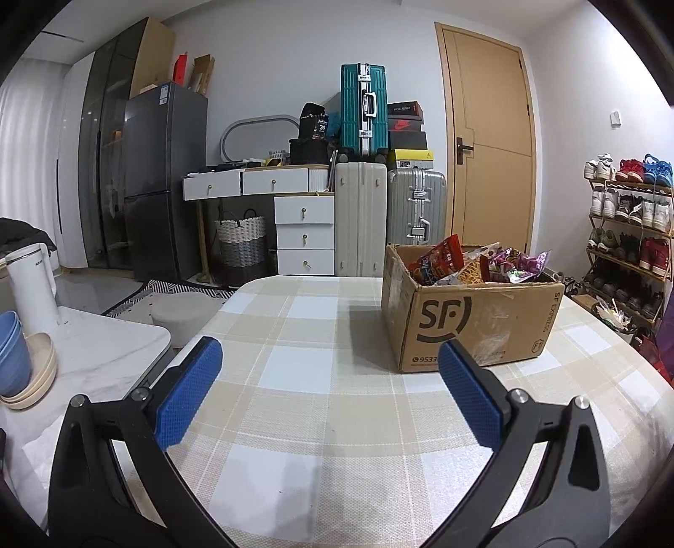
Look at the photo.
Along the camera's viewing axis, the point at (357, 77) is 151 cm out.
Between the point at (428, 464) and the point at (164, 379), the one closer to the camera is the point at (164, 379).
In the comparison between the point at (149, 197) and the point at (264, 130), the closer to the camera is the point at (149, 197).
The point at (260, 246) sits 195 cm from the camera.
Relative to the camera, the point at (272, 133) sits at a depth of 207 cm.
